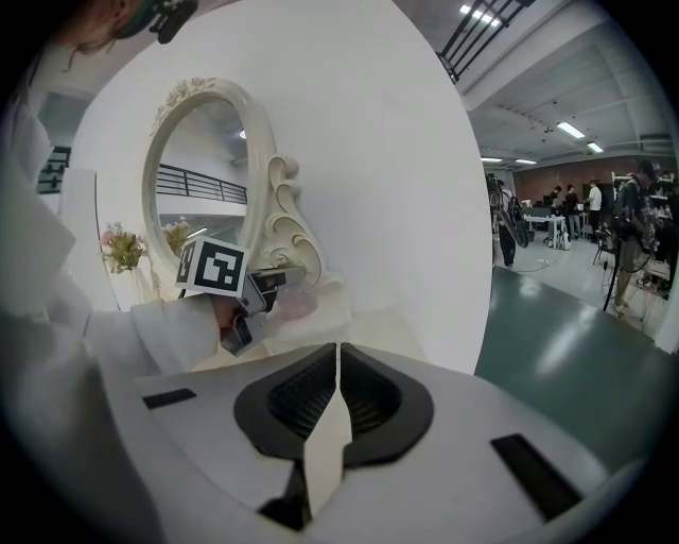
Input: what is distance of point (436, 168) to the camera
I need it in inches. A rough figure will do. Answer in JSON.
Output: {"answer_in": 13}
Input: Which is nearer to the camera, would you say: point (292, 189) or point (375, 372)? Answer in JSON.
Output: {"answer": "point (375, 372)"}
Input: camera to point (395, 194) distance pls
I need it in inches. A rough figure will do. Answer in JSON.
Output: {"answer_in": 13}
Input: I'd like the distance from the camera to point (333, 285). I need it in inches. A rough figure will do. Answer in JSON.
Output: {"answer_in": 14}
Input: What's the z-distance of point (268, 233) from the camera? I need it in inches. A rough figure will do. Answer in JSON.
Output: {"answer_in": 13}
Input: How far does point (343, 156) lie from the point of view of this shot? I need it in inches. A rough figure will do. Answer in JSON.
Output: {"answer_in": 12}
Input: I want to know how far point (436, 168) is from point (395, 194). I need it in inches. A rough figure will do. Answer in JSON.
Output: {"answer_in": 5}
